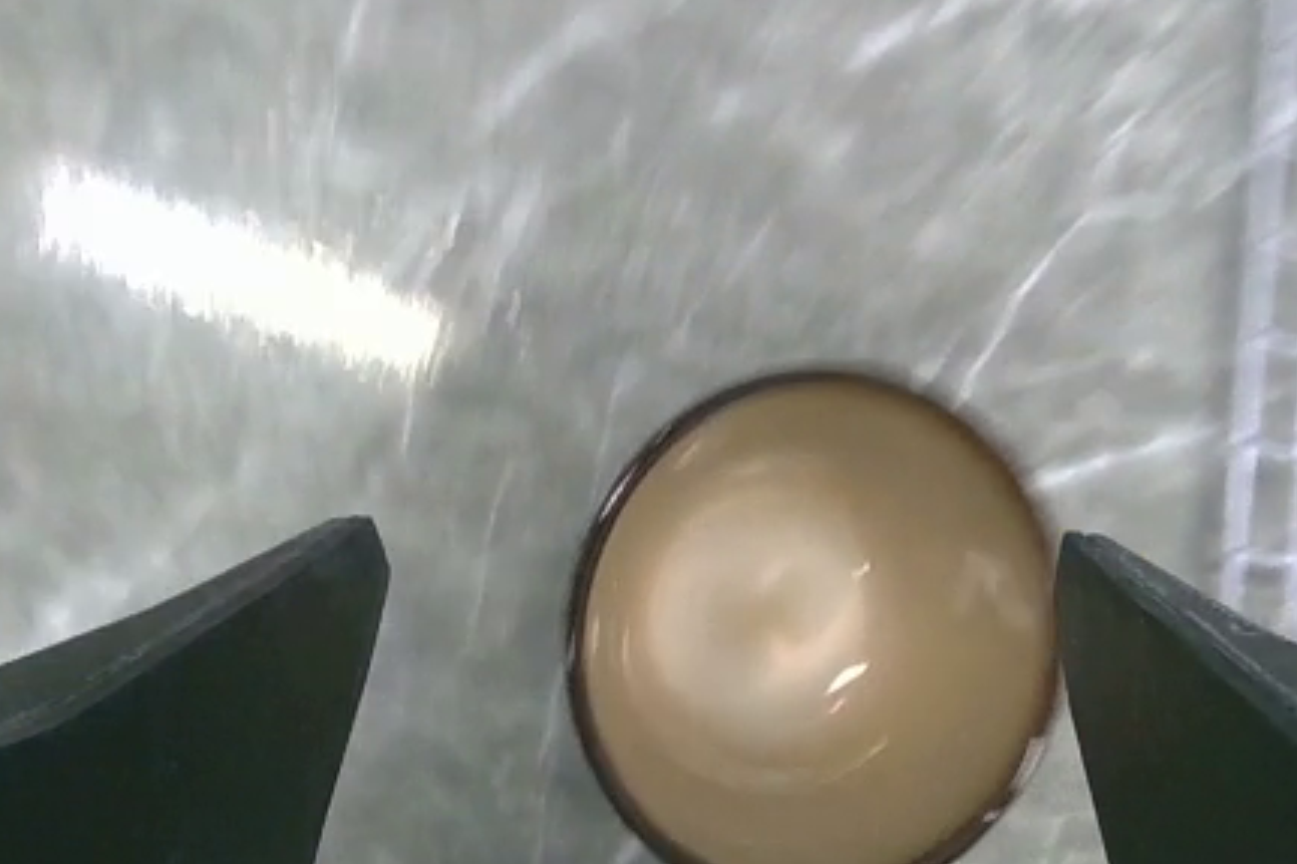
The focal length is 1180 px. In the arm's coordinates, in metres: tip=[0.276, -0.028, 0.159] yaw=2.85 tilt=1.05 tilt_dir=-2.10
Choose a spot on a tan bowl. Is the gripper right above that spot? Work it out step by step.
Tan bowl: at (811, 615)
Going straight down, the gripper lands at: (573, 554)
Error right in the picture ≈ 0.075 m
Error up in the picture ≈ -0.015 m
Picture right, in the arm's axes = (cos(yaw), sin(yaw)) = (cos(2.85), sin(2.85)) = (-0.958, 0.287)
Picture up, in the arm's axes = (-sin(yaw), cos(yaw)) = (-0.287, -0.958)
Move = error right · picture right + error up · picture up = 0.075 · (-0.958, 0.287) + (-0.015) · (-0.287, -0.958) = (-0.068, 0.036) m
New position = tip + move = (0.276, -0.028) + (-0.068, 0.036) = (0.208, 0.008) m
Distance to move = √((-0.068)² + 0.036²) = 0.077 m
Lined up (within 0.02 m)? 0.077 ≥ 0.02, so no
